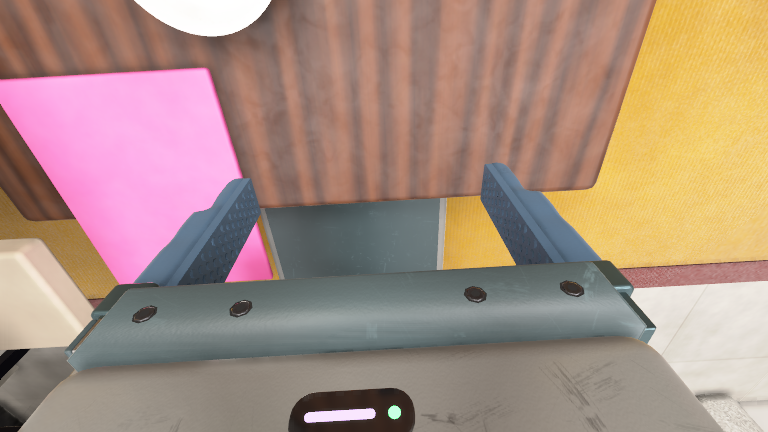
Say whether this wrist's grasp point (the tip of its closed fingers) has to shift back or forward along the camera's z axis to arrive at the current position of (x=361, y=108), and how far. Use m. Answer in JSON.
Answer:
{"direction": "forward", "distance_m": 0.294}

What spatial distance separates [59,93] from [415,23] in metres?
0.460

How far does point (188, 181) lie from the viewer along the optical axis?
1.627 feet

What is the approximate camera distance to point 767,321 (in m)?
1.410

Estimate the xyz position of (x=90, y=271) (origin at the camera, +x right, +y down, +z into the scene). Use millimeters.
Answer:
(-992, 188, 1121)

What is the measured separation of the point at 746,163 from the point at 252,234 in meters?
1.363

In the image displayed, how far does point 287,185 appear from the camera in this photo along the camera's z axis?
0.518 metres

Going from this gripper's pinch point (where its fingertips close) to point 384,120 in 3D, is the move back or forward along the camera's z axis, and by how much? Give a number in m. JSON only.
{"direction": "forward", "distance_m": 0.304}

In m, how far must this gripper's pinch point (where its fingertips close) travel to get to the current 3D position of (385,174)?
0.353

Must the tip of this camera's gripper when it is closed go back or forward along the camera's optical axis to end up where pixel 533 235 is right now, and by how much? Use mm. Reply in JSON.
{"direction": "back", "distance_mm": 53}

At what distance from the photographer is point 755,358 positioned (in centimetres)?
155.5

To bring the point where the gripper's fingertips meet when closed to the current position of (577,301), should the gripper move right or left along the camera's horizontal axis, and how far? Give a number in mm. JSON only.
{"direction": "right", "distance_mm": 47}

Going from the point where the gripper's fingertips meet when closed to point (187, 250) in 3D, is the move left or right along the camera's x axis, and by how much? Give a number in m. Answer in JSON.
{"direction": "left", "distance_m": 0.058}

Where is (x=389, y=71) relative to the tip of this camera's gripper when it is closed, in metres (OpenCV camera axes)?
(0.014, -0.175, 0.270)

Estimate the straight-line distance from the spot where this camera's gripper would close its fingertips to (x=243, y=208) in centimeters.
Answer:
5.8

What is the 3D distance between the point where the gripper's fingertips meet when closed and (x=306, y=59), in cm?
33.2

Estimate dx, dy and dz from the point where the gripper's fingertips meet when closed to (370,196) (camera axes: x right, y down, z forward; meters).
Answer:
(-0.014, -0.018, 0.369)

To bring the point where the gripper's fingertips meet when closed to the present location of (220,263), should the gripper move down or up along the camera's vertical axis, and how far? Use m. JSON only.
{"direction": "down", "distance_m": 0.031}

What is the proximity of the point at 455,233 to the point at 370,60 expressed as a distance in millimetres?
746

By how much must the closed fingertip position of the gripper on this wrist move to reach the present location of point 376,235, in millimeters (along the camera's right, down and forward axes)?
(-11, 60, 633)
